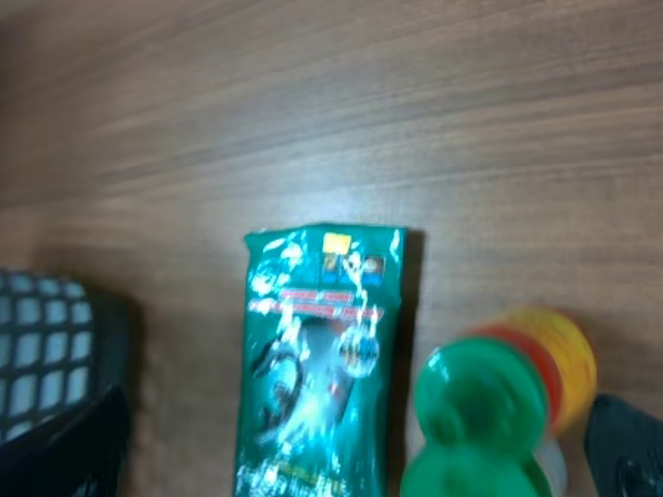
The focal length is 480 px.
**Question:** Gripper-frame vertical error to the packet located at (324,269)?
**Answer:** down 8.8 cm

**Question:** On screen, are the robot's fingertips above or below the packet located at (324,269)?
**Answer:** below

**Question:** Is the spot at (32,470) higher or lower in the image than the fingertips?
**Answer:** lower

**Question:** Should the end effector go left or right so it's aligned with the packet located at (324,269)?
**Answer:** left

